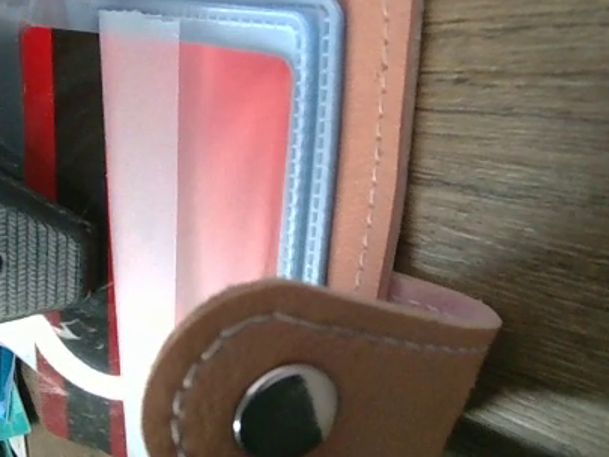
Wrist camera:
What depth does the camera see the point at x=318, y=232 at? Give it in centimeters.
8.1 centimeters.
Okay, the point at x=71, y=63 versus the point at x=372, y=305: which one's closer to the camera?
The point at x=372, y=305.
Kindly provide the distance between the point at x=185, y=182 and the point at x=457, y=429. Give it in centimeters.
5.5 centimeters.
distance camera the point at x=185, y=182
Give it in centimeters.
9.5 centimeters.
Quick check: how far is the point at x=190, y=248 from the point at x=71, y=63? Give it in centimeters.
4.0 centimeters.
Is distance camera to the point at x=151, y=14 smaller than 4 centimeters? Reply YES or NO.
NO.
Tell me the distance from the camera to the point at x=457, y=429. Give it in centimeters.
8.3 centimeters.
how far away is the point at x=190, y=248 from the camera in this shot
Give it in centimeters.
9.8 centimeters.
